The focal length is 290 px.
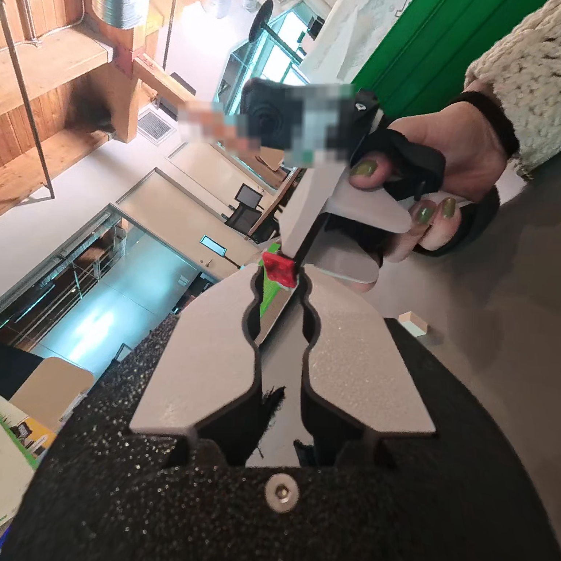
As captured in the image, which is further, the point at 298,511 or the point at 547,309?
the point at 547,309

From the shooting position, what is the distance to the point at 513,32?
7.30 inches

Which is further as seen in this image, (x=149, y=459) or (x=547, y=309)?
(x=547, y=309)

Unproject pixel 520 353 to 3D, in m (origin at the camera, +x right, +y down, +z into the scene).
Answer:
(0.111, 0.034, 0.135)

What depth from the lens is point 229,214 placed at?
4929 millimetres

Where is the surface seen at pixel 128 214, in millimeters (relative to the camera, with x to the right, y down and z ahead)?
(-2078, -905, 4048)

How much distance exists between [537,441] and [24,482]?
454mm

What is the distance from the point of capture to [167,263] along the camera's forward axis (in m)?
4.230

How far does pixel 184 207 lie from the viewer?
15.203 feet

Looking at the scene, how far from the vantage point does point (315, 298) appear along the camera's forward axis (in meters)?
0.103

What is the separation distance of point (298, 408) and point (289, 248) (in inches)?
7.21

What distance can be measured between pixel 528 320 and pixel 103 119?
17.014 ft

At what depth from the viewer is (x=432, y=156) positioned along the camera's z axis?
0.512 feet

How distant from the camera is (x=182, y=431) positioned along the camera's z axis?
0.061 m

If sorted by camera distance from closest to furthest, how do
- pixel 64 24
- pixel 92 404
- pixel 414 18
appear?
1. pixel 92 404
2. pixel 414 18
3. pixel 64 24

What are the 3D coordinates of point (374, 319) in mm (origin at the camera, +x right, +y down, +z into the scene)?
(30, 13, 94)

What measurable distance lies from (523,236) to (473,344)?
7.4cm

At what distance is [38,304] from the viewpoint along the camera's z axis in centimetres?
339.8

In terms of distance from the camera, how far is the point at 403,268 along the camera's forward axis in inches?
10.35

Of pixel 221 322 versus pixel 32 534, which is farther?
pixel 221 322

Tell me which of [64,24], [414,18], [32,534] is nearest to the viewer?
[32,534]

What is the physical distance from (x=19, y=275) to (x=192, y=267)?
6.410 feet

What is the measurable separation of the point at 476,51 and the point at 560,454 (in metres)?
0.432
